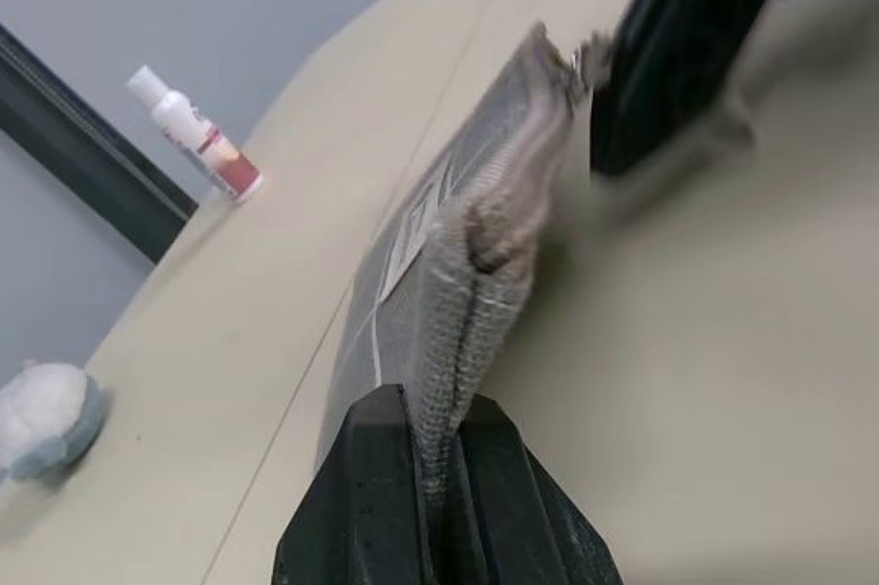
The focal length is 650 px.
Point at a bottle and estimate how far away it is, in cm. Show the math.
Location: (196, 131)
Edge pixels: (179, 147), (207, 120)
Size in the image = √((207 - 179)² + (147 - 120)²) = 39 px
True size ≈ 3.4 cm
Distance from the camera = focal length × true size / size in the image = 650 × 3.4 / 39 = 56.7 cm
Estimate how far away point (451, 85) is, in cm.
40.1
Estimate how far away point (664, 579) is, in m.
0.123
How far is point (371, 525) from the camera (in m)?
0.064
